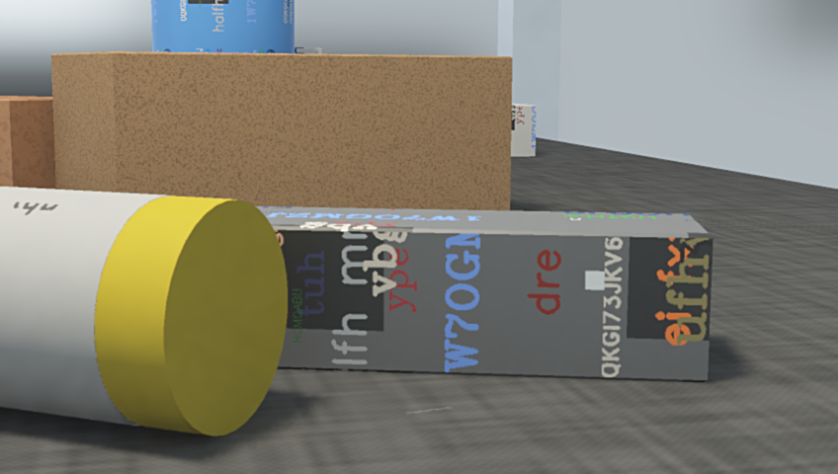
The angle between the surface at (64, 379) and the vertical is 27°.
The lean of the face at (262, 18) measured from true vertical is 0°.
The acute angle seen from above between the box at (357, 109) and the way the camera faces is 61°.
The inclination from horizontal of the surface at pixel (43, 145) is 90°.
